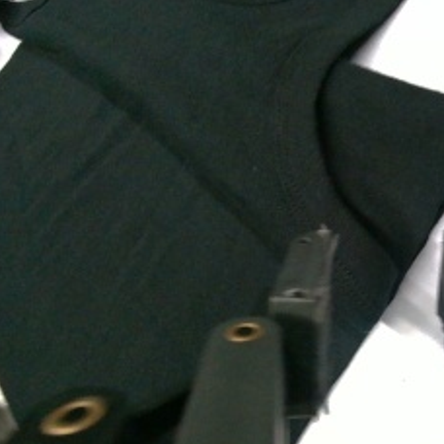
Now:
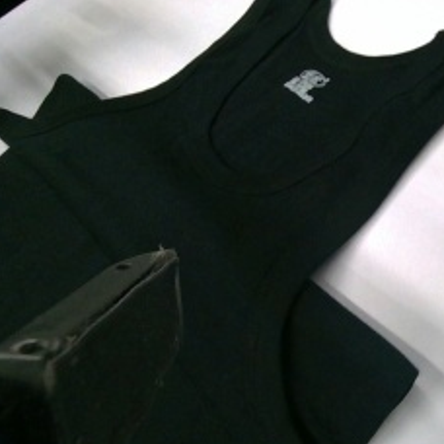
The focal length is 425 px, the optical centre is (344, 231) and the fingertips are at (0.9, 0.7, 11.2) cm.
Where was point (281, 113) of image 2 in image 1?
out of view
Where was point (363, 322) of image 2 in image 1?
[413, 83]
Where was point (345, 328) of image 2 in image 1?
[392, 90]
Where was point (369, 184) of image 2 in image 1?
out of view
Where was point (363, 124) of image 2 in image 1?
out of view
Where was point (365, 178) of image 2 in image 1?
out of view
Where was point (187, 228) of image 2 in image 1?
[194, 33]
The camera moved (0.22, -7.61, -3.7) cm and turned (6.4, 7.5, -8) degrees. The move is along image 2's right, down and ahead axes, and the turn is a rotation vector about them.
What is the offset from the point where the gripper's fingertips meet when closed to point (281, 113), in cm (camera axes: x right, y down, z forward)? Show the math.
Match in image 1: out of view, so can't triangulate
Estimated depth ~ 28.0 cm
Right of the camera = (x - centre x) * depth / focal length = (281 - 344) * 28.0 / 425 = -4.2 cm
Down from the camera = (y - centre y) * depth / focal length = (113 - 231) * 28.0 / 425 = -7.8 cm
Offset = (right, down, depth) - fingertips = (-4.2, -7.8, 28.0) - (0.9, 0.7, 11.2) = (-5.1, -8.5, 16.8) cm
If I closed now, would that point be between the fingertips? no
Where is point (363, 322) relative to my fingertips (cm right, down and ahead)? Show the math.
Match in image 1: (413, 83)
Lens distortion: small
With the camera's turn undone = (413, 83) rotated by (-6.4, -7.5, 8) degrees = (371, 143)
Disparity in y = 143 - 322 = -179 px
Pixels from centre = 143 - 231 = -88 px
Depth = (focal length * move down - pixels from centre * move ahead) / disparity = (425 * (-7.61) - (-88) * (-3.7)) / (-179) = (-3234.25 - 325.6) / (-179) = -3559.85 / (-179) = 19.9 cm
Right of the camera = (x - centre x) * depth / focal length = (363 - 344) * 19.9 / 425 = 0.9 cm
Down from the camera = (y - centre y) * depth / focal length = (322 - 231) * 19.9 / 425 = 4.3 cm
Offset = (right, down, depth) - fingertips = (0.9, 4.3, 19.9) - (0.9, 0.7, 11.2) = (0.0, 3.6, 8.7) cm
If I closed now, would that point be between the fingertips? no
